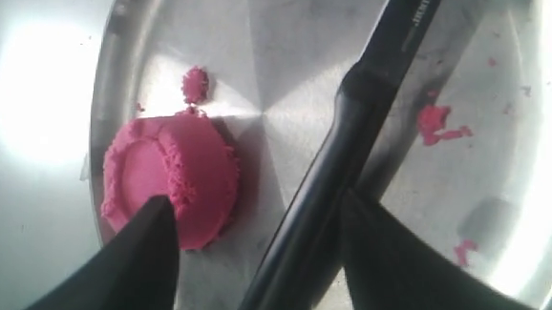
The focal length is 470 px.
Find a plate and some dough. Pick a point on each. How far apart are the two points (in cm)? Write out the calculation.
Plate: at (294, 21), depth ~ 22.0 cm
Dough: at (165, 177), depth ~ 21.5 cm
Offset across the image ~ 9.4 cm
Depth offset = 22.0 - 21.5 = 0.5 cm
Distance = sqrt(offset across the image**2 + depth offset**2) = sqrt(9.4**2 + 0.5**2) = 9.4 cm
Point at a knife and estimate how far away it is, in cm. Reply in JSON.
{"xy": [361, 106], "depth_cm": 16.9}
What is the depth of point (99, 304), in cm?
7.9
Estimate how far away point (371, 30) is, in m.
0.192
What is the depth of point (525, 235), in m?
0.144
